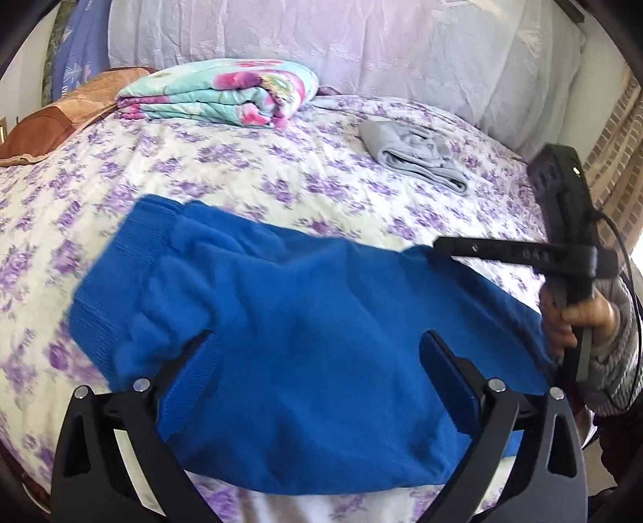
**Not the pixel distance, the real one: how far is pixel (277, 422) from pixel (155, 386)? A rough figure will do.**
About 6cm.

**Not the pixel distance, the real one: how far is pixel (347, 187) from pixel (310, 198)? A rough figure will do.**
About 8cm.

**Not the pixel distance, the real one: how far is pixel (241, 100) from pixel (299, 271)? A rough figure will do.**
About 41cm.

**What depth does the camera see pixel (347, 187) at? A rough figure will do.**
It's 34cm away.

